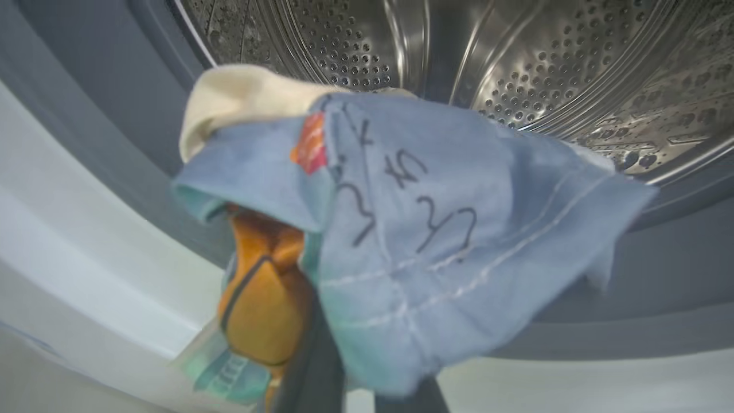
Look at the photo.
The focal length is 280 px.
(1) Distance from camera to the surface at (x=104, y=322) minus distance to the surface at (x=109, y=122): what is it?
Solution: 1.6 in.
(2) what depth is the surface at (x=54, y=186) at
Solution: 4.6 in.
(3) Give me the direct distance from the surface at (x=109, y=122) to the surface at (x=54, y=186).
Solution: 1.7 in.
(4) Guess how far the surface at (x=74, y=114) is from the lens.
Solution: 3.9 in.
(5) how far is it the surface at (x=645, y=315) to the surface at (x=74, y=114)
Solution: 8.7 in.
(6) What's the extra depth of the surface at (x=81, y=225) beyond the surface at (x=101, y=132)?
Solution: 0.9 in.
(7) How far does the camera sit from the surface at (x=645, y=315)?
Solution: 3.8 in.
